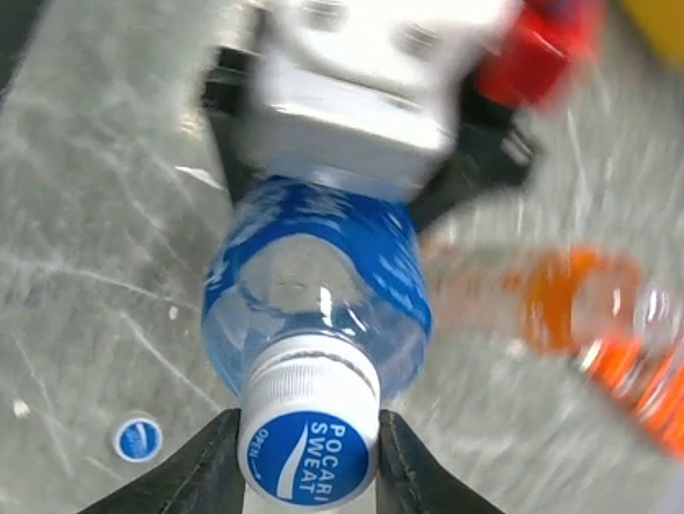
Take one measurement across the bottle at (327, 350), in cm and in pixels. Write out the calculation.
Real size ≈ 6.5 cm
Opposite edges: (202, 322), (417, 370)
Size in pixels = √((417 − 202)² + (370 − 322)²) = 220 px
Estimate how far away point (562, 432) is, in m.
0.598
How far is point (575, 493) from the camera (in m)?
0.624
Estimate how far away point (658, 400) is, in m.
0.613
